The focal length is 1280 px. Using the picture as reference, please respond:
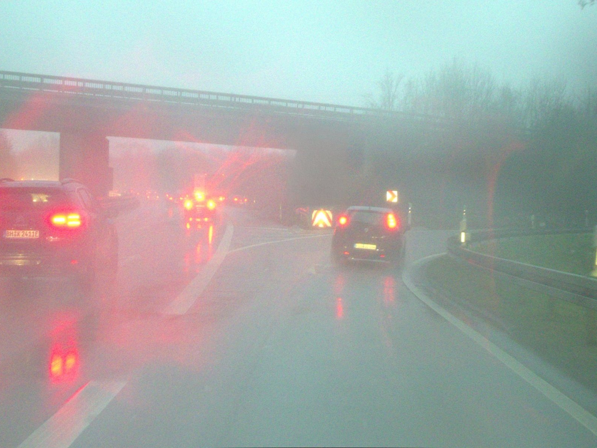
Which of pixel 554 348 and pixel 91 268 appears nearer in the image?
pixel 554 348

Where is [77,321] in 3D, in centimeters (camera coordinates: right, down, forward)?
(-303, 133, 1758)

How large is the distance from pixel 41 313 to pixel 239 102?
58.2m

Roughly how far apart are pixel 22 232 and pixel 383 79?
58631mm

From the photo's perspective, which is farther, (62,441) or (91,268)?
(91,268)

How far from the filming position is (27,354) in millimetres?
17289

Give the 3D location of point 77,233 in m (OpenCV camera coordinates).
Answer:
(-3.01, 0.12, 17.44)

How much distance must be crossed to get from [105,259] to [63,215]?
81 cm

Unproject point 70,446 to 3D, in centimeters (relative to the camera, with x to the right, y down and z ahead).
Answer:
(-137, 133, 772)

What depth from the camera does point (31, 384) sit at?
1725 cm

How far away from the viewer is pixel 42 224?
683 inches

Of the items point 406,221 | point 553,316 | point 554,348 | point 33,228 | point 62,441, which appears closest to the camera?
point 62,441

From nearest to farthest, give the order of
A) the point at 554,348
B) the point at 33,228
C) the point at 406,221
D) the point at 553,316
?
the point at 554,348, the point at 553,316, the point at 33,228, the point at 406,221

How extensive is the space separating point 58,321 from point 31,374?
2.70 ft

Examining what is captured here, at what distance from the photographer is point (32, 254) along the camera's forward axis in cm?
1728

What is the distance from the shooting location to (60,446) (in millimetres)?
7718

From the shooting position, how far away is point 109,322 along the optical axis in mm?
17515

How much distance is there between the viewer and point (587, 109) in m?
12.7

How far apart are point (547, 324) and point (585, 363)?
2.75m

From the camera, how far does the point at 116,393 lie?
9759 millimetres

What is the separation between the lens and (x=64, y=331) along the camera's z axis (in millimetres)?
17207

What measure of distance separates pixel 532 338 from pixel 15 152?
764 centimetres

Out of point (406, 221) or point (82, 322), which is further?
point (406, 221)
